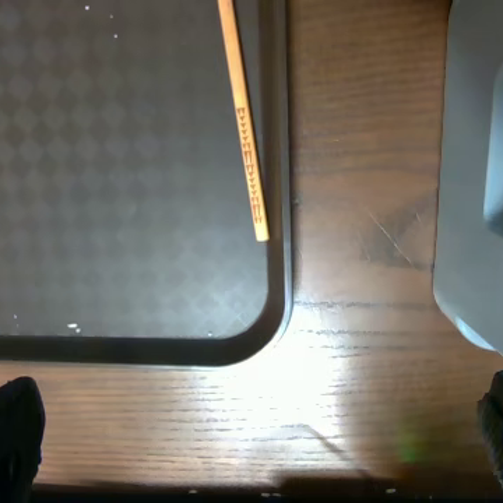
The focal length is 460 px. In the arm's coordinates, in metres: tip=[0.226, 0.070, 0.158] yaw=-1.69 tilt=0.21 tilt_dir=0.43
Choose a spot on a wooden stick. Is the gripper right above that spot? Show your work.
Wooden stick: pixel (228, 27)
Where the gripper would land: (289, 239)
Offset right in the image ≈ -0.033 m
Offset up in the image ≈ 0.111 m
Image right, in the arm's axes = (cos(yaw), sin(yaw)) = (cos(-1.69), sin(-1.69)) = (-0.119, -0.993)
Image up, in the arm's axes = (-sin(yaw), cos(yaw)) = (0.993, -0.119)
Move = offset right · image right + offset up · image up = -0.033 · (-0.119, -0.993) + 0.111 · (0.993, -0.119) = (0.114, 0.020) m
New position = tip + move = (0.226, 0.070) + (0.114, 0.020) = (0.340, 0.090) m
Distance to move = √(0.114² + 0.020²) = 0.116 m
Lined up (within 0.02 m)? 0.116 ≥ 0.02, so no
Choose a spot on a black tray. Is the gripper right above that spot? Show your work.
Black tray: pixel (30, 200)
Where the gripper would land: (289, 239)
Offset right in the image ≈ -0.155 m
Offset up in the image ≈ 0.020 m
Image right, in the arm's axes = (cos(yaw), sin(yaw)) = (cos(-1.69), sin(-1.69)) = (-0.119, -0.993)
Image up, in the arm's axes = (-sin(yaw), cos(yaw)) = (0.993, -0.119)
Move = offset right · image right + offset up · image up = -0.155 · (-0.119, -0.993) + 0.020 · (0.993, -0.119) = (0.038, 0.152) m
New position = tip + move = (0.226, 0.070) + (0.038, 0.152) = (0.264, 0.222) m
Distance to move = √(0.038² + 0.152²) = 0.157 m
Lined up (within 0.02 m)? 0.157 ≥ 0.02, so no
